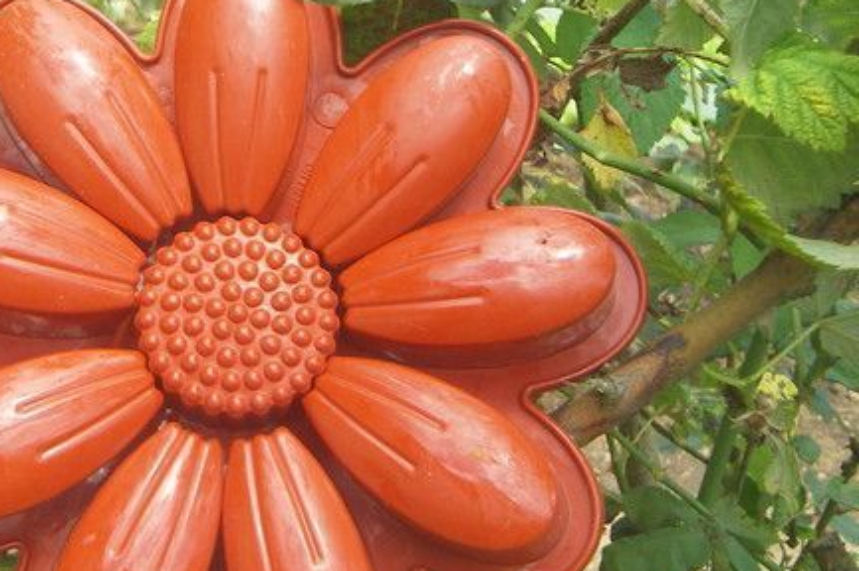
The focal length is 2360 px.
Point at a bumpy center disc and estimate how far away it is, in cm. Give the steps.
Position in the image: (237, 318)
Edge pixels: (145, 270), (324, 363)
Size in the image = √((324 − 145)² + (363 − 270)²) = 202 px
True size ≈ 6.9 cm
Distance = focal length × true size ÷ size in the image = 2360 × 6.9 ÷ 202 = 80.6 cm
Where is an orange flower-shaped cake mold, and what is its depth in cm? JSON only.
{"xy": [229, 343], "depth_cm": 80.0}
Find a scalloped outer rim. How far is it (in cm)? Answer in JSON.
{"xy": [375, 526], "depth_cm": 81.0}
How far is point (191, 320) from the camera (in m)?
0.803
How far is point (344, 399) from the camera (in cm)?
80.1
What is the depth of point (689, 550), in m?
1.014
